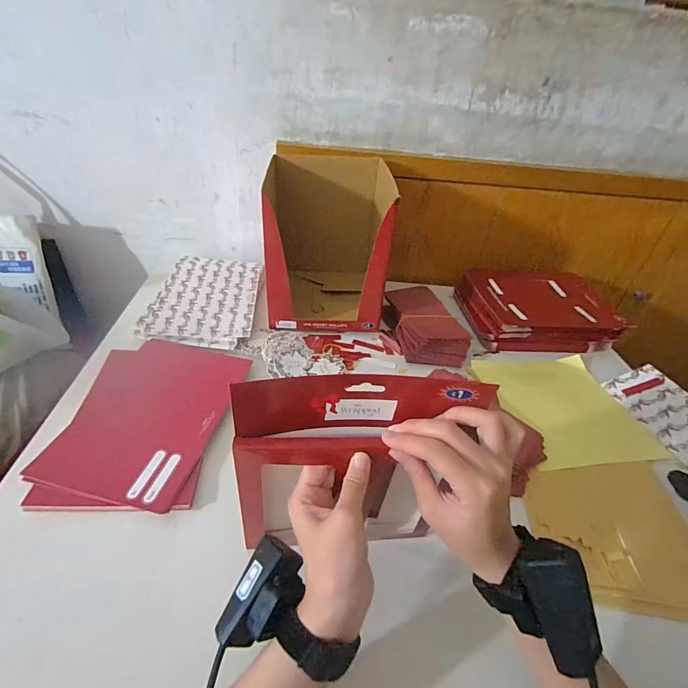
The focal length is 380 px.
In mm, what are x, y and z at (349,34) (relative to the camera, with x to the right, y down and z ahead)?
(8, -517, 656)

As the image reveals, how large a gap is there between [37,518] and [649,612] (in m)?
0.632

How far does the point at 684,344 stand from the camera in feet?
3.996

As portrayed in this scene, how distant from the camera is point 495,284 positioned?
80.0cm

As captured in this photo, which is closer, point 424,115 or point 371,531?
point 371,531

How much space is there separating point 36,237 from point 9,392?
30.7 cm

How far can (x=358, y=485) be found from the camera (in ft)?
0.900

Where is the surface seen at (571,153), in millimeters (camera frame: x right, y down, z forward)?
(460, -384, 806)

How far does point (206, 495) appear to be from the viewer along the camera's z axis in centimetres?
43.3

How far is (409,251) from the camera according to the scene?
2.871ft

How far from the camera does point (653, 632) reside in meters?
0.382

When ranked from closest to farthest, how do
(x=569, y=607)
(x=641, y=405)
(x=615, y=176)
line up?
(x=569, y=607) < (x=641, y=405) < (x=615, y=176)

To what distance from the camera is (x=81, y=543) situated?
363 millimetres

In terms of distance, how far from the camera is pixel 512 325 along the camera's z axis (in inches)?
26.98

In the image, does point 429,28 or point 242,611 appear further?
point 429,28

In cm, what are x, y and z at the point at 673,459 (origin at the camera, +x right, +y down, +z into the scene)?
(46.8, 16.6, 55.7)

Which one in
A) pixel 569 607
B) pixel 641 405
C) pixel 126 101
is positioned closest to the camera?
pixel 569 607

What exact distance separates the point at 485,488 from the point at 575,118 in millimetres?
819

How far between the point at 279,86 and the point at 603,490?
0.809m

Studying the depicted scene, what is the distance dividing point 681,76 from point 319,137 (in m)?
0.665

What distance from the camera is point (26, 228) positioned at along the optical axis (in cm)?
72.3

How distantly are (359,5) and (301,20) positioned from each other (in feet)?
0.314

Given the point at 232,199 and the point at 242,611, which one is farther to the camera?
the point at 232,199
